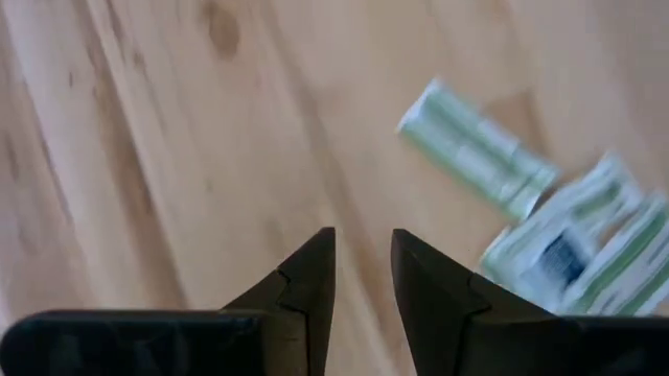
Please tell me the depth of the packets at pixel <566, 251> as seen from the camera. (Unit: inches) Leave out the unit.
7.0
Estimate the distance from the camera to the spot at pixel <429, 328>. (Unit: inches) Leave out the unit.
3.0
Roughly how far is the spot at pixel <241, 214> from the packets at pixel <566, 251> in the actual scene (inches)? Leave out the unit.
6.8
